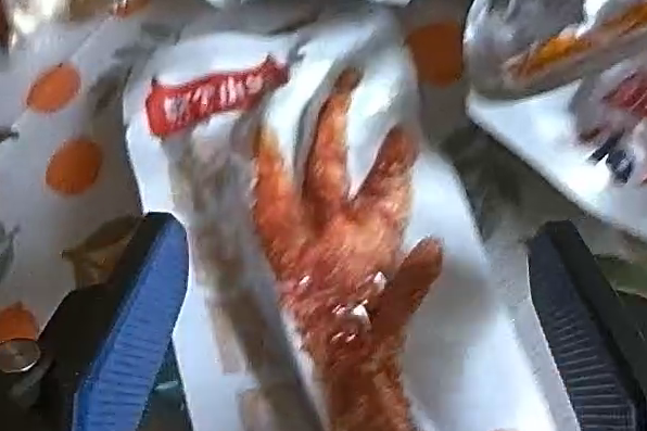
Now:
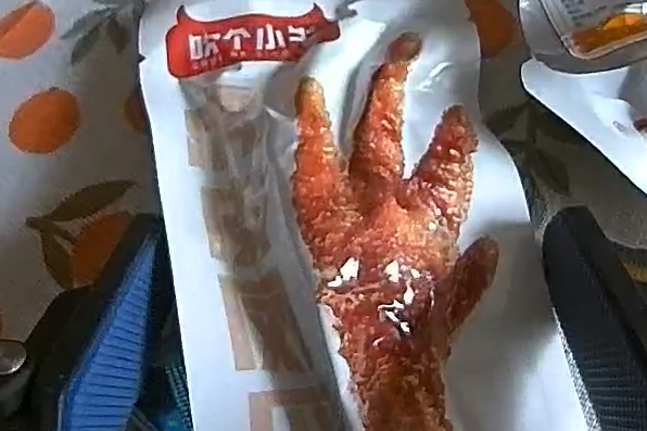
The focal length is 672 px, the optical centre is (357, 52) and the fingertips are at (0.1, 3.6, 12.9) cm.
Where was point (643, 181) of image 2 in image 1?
[578, 193]
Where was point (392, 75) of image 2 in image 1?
[335, 108]
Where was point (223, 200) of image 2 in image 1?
[204, 235]
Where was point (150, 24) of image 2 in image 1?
[132, 93]
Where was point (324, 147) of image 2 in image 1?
[279, 180]
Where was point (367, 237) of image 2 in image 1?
[319, 250]
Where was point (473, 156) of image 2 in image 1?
[413, 168]
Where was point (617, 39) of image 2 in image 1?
[552, 62]
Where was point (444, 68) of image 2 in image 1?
[390, 98]
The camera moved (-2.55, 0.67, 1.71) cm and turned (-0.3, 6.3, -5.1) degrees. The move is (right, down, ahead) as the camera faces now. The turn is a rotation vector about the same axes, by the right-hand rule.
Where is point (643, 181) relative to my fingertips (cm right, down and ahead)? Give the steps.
In image 1: (578, 193)
Lens distortion: large, but it has little effect on this depth
Corrected for the turn = (578, 193) rotated by (0.3, -6.3, 5.1) degrees = (486, 201)
Disparity in x = 486 - 643 = -157 px
Pixels from centre = 486 - 357 = 129 px
Depth = (focal length * move right - pixels from centre * move ahead) / disparity = (672 * (-2.55) - 129 * 1.71) / (-157) = (-1713.6 - 220.59) / (-157) = -1934.19 / (-157) = 12.3 cm
Right of the camera ~ 5.7 cm
Down from the camera ~ 2.6 cm
Offset = (right, down, depth) - fingertips = (5.7, 2.6, 12.3) - (0.1, 3.6, 12.9) = (5.6, -1.0, -0.6) cm
Is that point where the fingertips would close? no
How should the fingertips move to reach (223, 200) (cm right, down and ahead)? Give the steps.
In image 1: (204, 235)
Lens distortion: small
Corrected for the turn = (204, 235) rotated by (0.3, -6.3, 5.1) degrees = (108, 219)
Disparity in x = 108 - 223 = -115 px
Pixels from centre = 108 - 357 = -249 px
Depth = (focal length * move right - pixels from centre * move ahead) / disparity = (672 * (-2.55) - (-249) * 1.71) / (-115) = (-1713.6 - (-425.79)) / (-115) = -1287.81 / (-115) = 11.2 cm
Right of the camera = (x - centre x) * depth / focal length = (223 - 357) * 11.2 / 672 = -2.2 cm
Down from the camera = (y - centre y) * depth / focal length = (200 - 52) * 11.2 / 672 = 2.5 cm
Offset = (right, down, depth) - fingertips = (-2.2, 2.5, 11.2) - (0.1, 3.6, 12.9) = (-2.3, -1.1, -1.7) cm
Is that point where the fingertips would close? maybe
